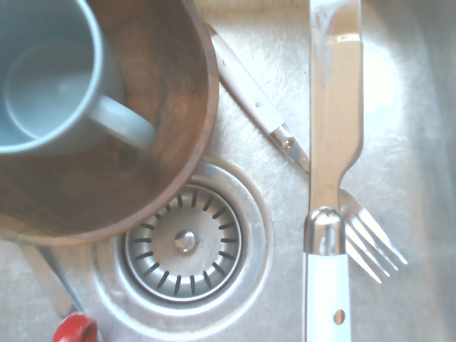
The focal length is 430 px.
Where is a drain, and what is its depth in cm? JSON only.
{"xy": [184, 252], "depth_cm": 30.1}
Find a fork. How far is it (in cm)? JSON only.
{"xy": [236, 78], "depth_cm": 28.5}
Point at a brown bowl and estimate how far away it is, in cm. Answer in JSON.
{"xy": [87, 196], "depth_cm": 27.2}
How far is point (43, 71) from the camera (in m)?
0.27
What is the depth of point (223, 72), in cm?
28.8
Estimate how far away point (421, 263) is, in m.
0.28
